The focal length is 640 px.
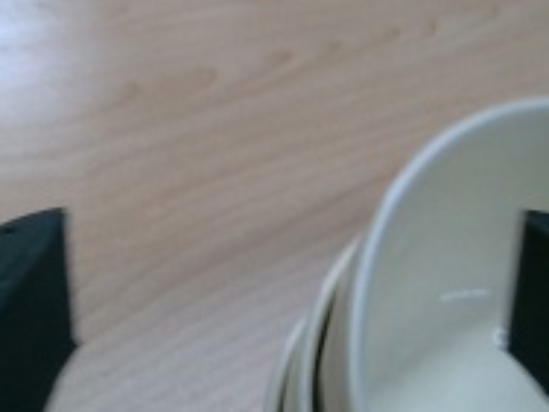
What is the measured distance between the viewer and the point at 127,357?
0.681ft

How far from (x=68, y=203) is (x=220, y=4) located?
176mm

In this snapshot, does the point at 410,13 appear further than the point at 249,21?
Yes

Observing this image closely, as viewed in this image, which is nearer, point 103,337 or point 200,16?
point 103,337

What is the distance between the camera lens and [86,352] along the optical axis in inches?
8.07

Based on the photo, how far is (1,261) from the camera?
8.1cm

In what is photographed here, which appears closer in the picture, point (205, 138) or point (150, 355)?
point (150, 355)

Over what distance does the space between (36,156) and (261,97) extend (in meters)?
0.12

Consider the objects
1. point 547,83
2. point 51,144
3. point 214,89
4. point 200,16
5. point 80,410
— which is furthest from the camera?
point 547,83

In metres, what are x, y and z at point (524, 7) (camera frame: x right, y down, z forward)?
(0.176, -0.141, 0.461)

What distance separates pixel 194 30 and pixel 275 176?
4.37 inches

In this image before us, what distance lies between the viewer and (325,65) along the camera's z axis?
0.35 metres

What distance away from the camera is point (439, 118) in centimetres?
34.4

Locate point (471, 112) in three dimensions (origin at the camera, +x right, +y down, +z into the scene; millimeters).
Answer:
(107, -51, 354)

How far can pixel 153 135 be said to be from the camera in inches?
11.07

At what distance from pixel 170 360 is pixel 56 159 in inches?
4.00

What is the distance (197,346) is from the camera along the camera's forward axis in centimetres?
21.7

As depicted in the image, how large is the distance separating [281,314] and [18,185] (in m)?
0.11

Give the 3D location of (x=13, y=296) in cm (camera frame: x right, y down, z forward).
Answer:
(-3.2, 1.1, 7.6)

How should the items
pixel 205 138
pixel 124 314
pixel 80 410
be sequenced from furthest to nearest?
pixel 205 138
pixel 124 314
pixel 80 410

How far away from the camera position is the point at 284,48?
35.2 cm

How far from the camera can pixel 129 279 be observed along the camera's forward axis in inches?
8.97

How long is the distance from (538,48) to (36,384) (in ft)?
1.37
